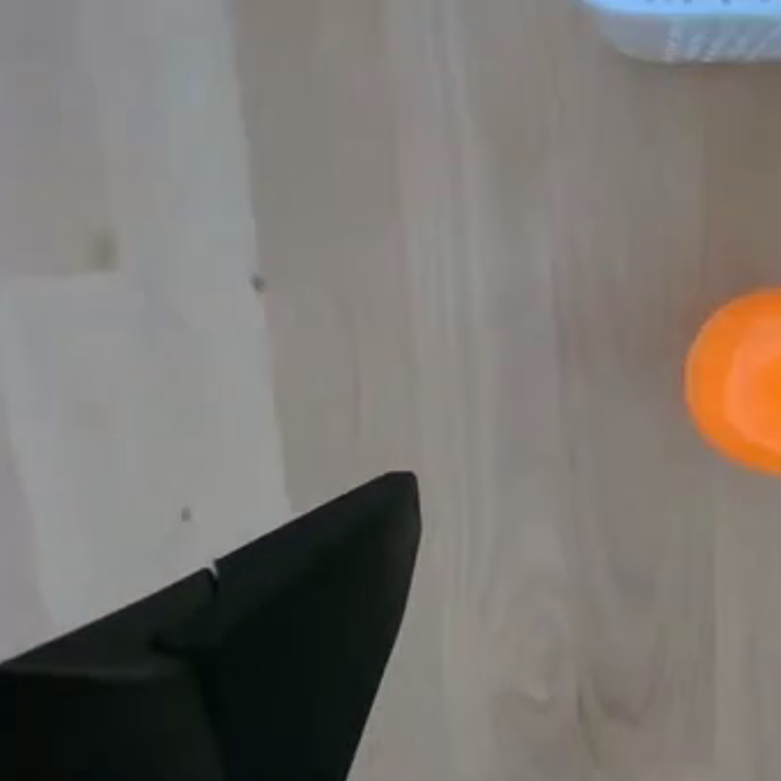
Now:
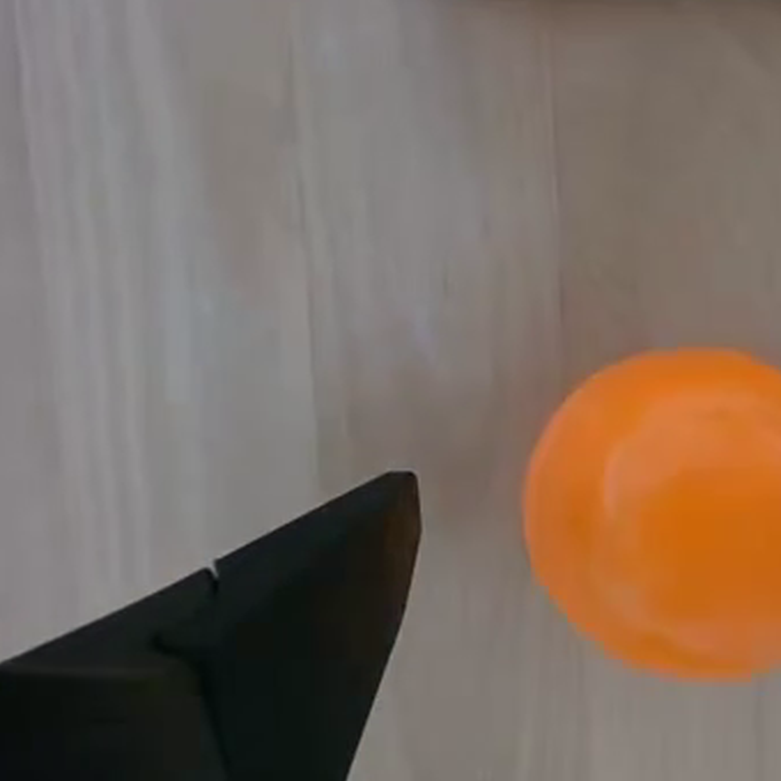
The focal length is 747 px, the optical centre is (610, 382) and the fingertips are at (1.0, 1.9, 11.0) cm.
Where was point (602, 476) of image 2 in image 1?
[733, 358]
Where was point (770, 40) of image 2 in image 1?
out of view
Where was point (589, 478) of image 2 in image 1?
[725, 359]
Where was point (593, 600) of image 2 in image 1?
[726, 424]
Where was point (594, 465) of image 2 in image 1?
[728, 353]
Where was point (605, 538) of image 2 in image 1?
[730, 394]
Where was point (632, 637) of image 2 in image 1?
[743, 442]
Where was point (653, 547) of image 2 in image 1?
[759, 396]
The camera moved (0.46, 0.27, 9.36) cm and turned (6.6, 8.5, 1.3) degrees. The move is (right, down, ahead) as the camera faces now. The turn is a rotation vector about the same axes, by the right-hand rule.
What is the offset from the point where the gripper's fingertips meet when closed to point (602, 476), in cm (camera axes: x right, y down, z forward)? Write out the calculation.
In image 1: (733, 358)
Lens distortion: small
With the camera's turn undone = (733, 358) rotated by (-6.6, -8.5, -1.3) degrees = (622, 443)
Parallax in y = 443 - 476 = -33 px
Pixels from centre = 443 - 382 = 61 px
Depth = (focal length · move down - pixels from centre · move ahead) / parallax = (747 · 0.27 - 61 · 9.36) / (-33) = (201.69 - 570.96) / (-33) = -369.27 / (-33) = 11.2 cm
Right of the camera = (x - centre x) · depth / focal length = (602 - 610) · 11.2 / 747 = -0.1 cm
Down from the camera = (y - centre y) · depth / focal length = (476 - 382) · 11.2 / 747 = 1.4 cm
Offset = (right, down, depth) - fingertips = (-0.1, 1.4, 11.2) - (1.0, 1.9, 11.0) = (-1.1, -0.5, 0.2) cm
Would the fingertips close on that exact spot? yes
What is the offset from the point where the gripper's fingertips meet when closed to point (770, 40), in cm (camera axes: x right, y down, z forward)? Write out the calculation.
In image 1: out of view, so can't triangulate
Depth by eye ≈ 13.8 cm
Right of the camera = (x - centre x) · depth / focal length = (770 - 610) · 13.8 / 747 = 3.0 cm
Down from the camera = (y - centre y) · depth / focal length = (40 - 382) · 13.8 / 747 = -6.3 cm
Offset = (right, down, depth) - fingertips = (3.0, -6.3, 13.8) - (1.0, 1.9, 11.0) = (2.0, -8.2, 2.8) cm
Would the fingertips close on that exact spot? no
